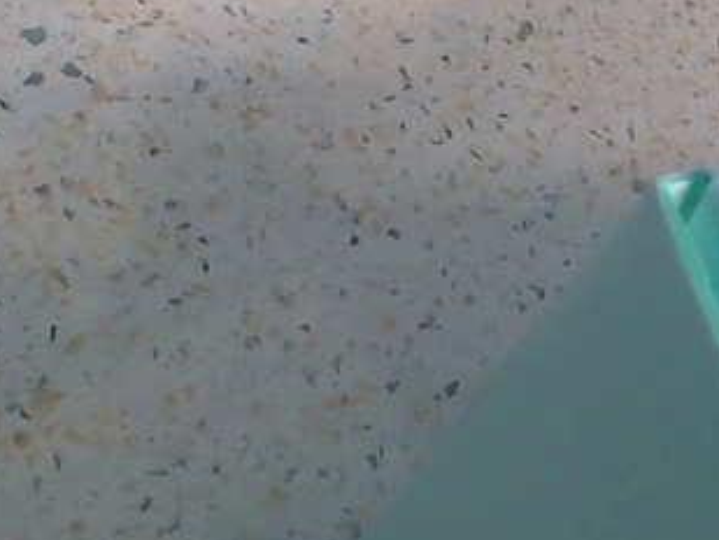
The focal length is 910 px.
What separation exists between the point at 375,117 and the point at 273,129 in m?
0.02

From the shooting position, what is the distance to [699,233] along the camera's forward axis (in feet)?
0.20

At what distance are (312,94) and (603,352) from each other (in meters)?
0.12

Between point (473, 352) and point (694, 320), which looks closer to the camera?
point (694, 320)

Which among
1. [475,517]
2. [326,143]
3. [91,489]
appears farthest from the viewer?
[326,143]

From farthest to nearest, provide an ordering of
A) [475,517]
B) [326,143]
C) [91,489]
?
1. [326,143]
2. [91,489]
3. [475,517]

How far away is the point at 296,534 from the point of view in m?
0.14

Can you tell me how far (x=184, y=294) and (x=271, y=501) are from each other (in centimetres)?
3.6

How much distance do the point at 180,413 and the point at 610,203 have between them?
0.11 metres

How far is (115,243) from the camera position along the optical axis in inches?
5.84

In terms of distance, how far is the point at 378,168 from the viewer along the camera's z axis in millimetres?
177

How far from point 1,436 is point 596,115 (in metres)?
0.14

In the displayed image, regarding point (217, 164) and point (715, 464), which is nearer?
point (715, 464)

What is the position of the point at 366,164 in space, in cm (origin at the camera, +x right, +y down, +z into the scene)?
(0.1, -2.0, 17.6)

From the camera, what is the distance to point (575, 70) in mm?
212

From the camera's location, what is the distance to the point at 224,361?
0.483 ft

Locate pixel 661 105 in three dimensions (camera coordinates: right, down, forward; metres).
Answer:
(0.073, -0.040, 0.219)

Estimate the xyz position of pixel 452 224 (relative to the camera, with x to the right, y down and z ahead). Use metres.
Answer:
(0.018, -0.009, 0.178)

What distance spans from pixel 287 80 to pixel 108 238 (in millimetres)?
50

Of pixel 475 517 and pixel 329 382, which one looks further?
pixel 329 382

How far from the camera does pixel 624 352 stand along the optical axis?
0.216ft

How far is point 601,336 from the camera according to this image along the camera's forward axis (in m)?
0.07

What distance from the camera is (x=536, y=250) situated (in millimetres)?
184
